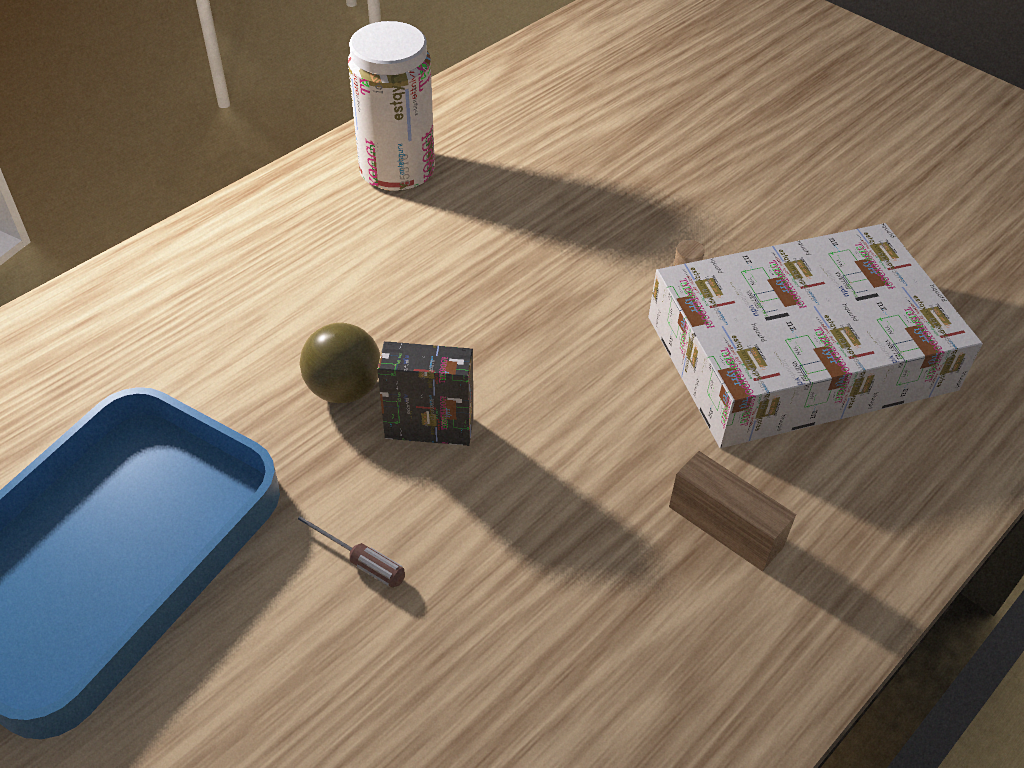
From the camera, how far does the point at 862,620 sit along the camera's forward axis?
0.79 m

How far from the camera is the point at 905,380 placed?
89.9 cm

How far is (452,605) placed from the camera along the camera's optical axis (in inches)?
31.14

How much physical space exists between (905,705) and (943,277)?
2.839 ft

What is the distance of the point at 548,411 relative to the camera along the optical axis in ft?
3.00

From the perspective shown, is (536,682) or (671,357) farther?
(671,357)

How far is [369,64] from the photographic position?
98.9 cm

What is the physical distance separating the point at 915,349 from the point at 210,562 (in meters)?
0.58

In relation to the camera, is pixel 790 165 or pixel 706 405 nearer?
pixel 706 405

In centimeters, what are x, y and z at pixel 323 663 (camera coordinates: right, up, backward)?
(-13.1, -19.5, -75.9)

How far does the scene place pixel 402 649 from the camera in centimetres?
76.7

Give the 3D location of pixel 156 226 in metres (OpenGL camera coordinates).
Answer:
(-0.345, 0.153, -1.056)

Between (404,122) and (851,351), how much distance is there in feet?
1.52

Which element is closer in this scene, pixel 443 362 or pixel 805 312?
pixel 443 362

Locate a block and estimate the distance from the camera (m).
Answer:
[731,510], 0.798 m

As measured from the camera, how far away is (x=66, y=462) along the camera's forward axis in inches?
33.66

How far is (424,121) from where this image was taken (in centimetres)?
104.9

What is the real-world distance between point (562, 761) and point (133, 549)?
35.3 centimetres
